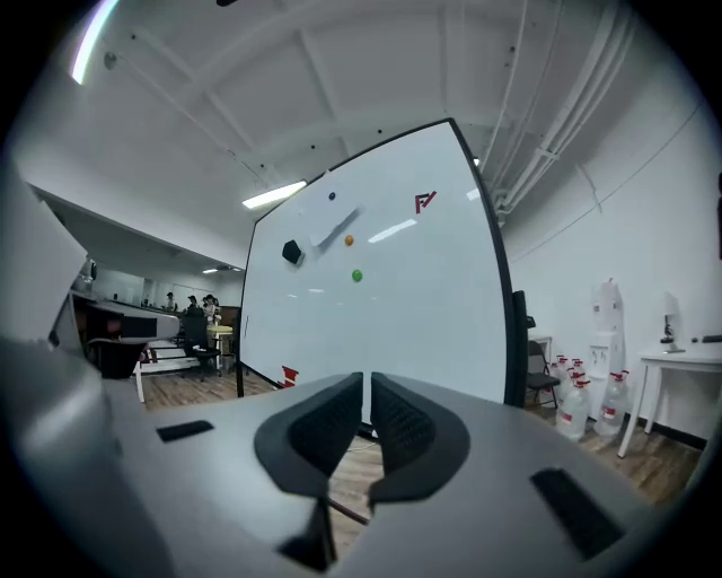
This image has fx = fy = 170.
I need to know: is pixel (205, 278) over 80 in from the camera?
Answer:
yes
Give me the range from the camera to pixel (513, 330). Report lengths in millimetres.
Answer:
roughly 249 mm
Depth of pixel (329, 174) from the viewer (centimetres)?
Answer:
roughly 62.7 cm
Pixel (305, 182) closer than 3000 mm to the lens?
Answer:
yes
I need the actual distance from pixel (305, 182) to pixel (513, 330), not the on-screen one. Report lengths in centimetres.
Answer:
roughly 272.5 cm
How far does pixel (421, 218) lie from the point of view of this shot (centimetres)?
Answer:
roughly 39.2 cm
